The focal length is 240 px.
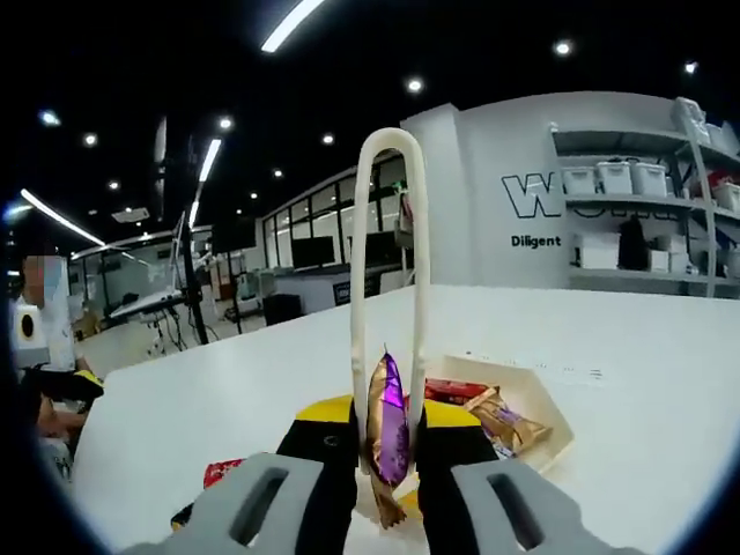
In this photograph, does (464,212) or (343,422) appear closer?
(343,422)

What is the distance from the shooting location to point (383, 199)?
3.751 meters

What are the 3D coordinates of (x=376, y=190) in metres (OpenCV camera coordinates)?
(-0.117, -1.651, 3.797)

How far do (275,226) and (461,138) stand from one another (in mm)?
4354

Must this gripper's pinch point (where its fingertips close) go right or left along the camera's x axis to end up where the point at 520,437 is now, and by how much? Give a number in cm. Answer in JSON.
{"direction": "right", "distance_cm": 9.8}

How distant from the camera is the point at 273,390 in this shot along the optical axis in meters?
0.298

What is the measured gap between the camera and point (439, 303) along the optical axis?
0.705 metres

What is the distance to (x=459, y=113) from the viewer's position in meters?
2.226

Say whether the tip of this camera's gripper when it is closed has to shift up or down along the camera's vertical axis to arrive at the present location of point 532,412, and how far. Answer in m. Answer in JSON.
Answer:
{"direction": "down", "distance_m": 0.059}

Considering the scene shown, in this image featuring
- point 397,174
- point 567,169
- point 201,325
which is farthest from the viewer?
point 397,174

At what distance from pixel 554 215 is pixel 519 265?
0.644m

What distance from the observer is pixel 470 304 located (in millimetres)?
659

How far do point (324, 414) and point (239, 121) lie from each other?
3.430 metres

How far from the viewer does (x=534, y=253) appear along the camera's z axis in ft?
6.864

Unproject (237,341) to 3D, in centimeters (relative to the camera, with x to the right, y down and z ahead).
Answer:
(-35.5, 12.6, 51.0)

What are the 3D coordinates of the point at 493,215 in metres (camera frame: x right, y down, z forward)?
(1.152, -0.784, 2.302)

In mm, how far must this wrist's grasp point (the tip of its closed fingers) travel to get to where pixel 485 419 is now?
116

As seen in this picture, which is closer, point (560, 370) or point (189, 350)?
point (560, 370)

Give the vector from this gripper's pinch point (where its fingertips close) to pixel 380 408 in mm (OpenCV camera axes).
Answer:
(-12, -7, -36)

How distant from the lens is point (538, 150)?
1.815 m

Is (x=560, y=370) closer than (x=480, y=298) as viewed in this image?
Yes

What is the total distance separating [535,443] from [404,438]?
5.52 inches

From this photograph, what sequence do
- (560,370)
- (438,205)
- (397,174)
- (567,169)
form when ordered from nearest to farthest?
(560,370), (567,169), (438,205), (397,174)

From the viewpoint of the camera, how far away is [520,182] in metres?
2.026

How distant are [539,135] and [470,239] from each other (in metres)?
1.426

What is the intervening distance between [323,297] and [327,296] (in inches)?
2.96

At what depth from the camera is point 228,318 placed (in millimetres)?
3791
